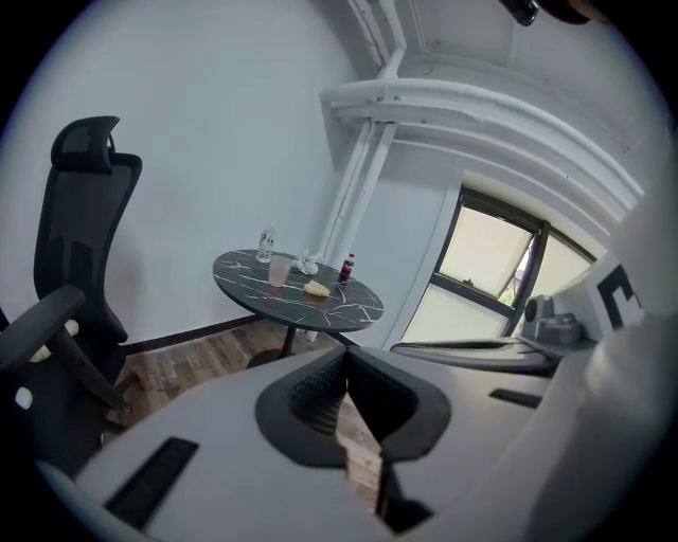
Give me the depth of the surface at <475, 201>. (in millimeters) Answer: 1105
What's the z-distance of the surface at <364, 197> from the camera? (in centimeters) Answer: 108.7
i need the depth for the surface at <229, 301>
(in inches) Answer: 39.9
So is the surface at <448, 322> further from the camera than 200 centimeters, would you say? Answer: nope
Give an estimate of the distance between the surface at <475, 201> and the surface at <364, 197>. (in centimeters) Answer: 102.3
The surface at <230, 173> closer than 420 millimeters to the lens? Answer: nope
